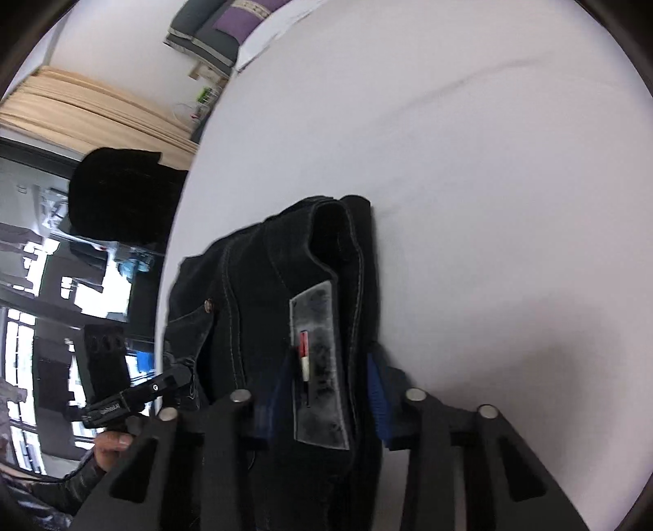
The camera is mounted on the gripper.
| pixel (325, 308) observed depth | 12 cm. |
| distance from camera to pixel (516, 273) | 9 cm. |
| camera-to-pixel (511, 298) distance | 9 cm. |
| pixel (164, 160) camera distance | 138 cm. |
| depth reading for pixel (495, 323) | 9 cm. |
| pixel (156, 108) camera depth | 131 cm. |
